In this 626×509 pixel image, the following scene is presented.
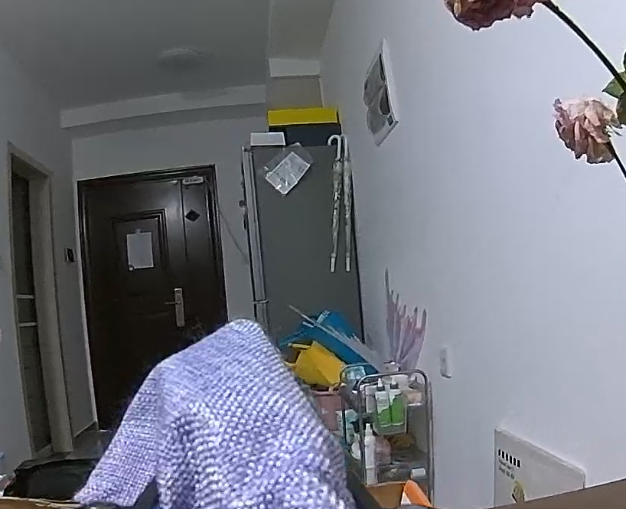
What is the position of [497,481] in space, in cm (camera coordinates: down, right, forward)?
(55.3, 47.9, 130.4)

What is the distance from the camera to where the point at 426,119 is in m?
1.771

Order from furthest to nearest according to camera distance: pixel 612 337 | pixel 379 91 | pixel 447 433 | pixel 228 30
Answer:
pixel 228 30
pixel 379 91
pixel 447 433
pixel 612 337

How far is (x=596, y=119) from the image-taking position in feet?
1.489

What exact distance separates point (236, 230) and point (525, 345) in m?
3.658

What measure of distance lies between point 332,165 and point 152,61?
5.570 feet

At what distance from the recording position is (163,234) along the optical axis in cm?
461.1

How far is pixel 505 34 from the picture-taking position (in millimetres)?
1177

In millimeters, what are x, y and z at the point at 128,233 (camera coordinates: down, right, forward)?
(-204, -1522, 4574)

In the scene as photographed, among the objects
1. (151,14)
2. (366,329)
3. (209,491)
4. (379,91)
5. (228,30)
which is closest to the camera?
(209,491)

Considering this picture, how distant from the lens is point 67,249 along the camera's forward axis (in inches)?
163.62

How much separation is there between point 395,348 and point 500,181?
1.192 meters

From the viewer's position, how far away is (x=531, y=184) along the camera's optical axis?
1166 mm

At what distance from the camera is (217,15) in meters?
3.262

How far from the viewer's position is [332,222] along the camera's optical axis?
300.1 centimetres

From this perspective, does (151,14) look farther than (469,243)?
Yes

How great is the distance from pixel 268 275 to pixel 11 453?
1.752 metres

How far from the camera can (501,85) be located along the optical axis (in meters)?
1.238

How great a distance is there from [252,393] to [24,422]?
346.7 centimetres

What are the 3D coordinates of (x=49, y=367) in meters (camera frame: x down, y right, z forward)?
(0.736, -1.809, 3.568)

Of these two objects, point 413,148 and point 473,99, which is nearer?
point 473,99

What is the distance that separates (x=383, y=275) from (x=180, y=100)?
271.4 centimetres

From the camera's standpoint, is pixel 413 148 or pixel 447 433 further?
pixel 413 148
